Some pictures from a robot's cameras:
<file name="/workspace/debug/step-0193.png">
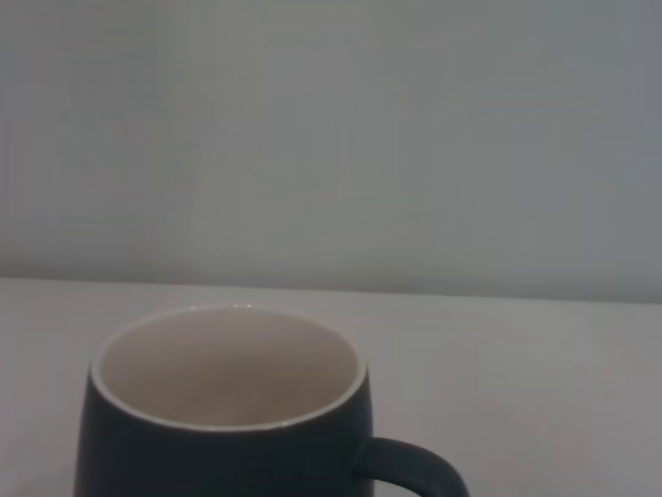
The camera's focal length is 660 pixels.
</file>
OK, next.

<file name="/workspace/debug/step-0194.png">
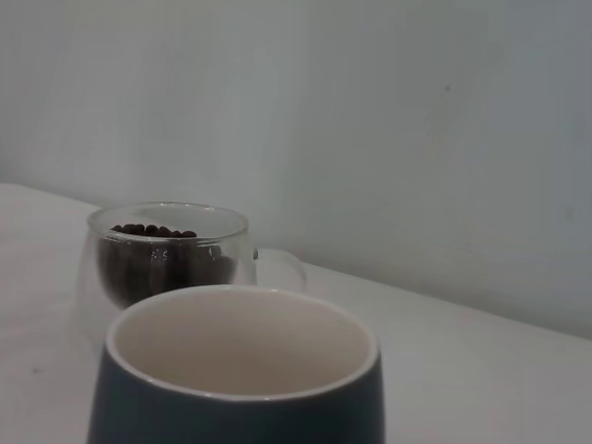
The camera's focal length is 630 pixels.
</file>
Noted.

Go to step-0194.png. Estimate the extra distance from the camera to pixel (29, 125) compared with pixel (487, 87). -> 20.5 centimetres.
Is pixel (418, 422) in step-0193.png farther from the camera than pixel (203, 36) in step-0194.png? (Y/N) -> N.
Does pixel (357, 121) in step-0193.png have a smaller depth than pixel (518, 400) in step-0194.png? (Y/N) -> N.
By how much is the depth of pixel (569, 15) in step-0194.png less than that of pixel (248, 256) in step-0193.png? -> 9.2 centimetres.
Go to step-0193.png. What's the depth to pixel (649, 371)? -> 41.9 centimetres.
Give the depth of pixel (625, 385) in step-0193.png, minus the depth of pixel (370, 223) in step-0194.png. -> -9.4 centimetres.
